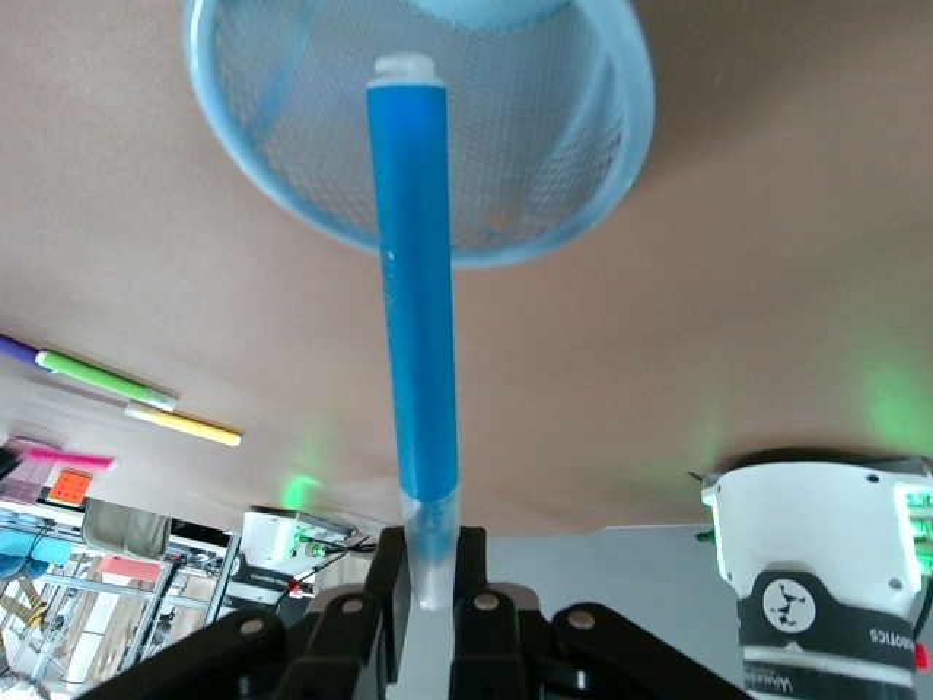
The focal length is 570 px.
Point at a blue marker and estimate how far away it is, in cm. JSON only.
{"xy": [406, 98], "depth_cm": 10.0}
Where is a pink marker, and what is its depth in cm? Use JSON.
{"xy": [92, 463], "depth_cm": 102.0}
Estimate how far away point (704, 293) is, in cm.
29.9
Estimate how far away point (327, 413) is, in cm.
57.4
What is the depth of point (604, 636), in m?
0.104
